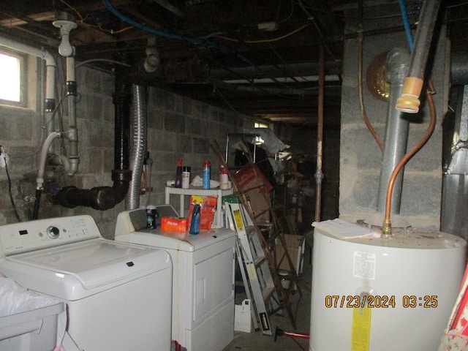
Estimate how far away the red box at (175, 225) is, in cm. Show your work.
Edge pixels: (160, 223), (187, 226)
True size: about 20.8 cm
Apparent size = sqrt((187 - 160)^2 + (226 - 223)^2) = 27 px
Focal length: about 340 px
Depth = focal length * true size / apparent size = 340 * 20.8 / 27 = 261.9 cm
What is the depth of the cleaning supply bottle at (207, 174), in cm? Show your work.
Edge pixels: (207, 160), (206, 189)
True size: about 26.3 cm
Apparent size = sqrt((207 - 206)^2 + (189 - 160)^2) = 29 px
Depth = focal length * true size / apparent size = 340 * 26.3 / 29 = 308.3 cm
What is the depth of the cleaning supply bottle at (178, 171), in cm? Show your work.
Edge pixels: (179, 157), (178, 187)
True size: about 27.4 cm
Apparent size = sqrt((179 - 178)^2 + (187 - 157)^2) = 30 px
Depth = focal length * true size / apparent size = 340 * 27.4 / 30 = 310.5 cm
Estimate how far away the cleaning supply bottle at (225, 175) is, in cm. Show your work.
Edge pixels: (223, 165), (223, 189)
True size: about 21.9 cm
Apparent size = 189 - 165 = 24 px
Depth = focal length * true size / apparent size = 340 * 21.9 / 24 = 310.2 cm
